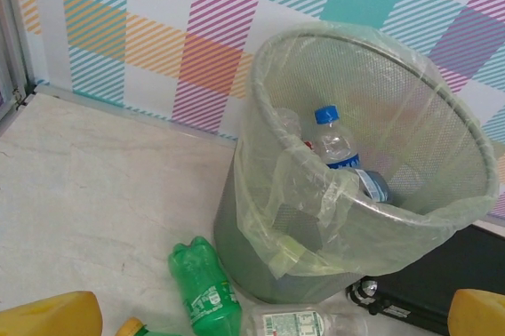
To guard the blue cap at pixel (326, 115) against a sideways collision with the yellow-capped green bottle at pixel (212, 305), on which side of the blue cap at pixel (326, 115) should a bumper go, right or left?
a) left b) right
a)

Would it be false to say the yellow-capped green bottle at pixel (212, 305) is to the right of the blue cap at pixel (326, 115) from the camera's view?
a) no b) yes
b)

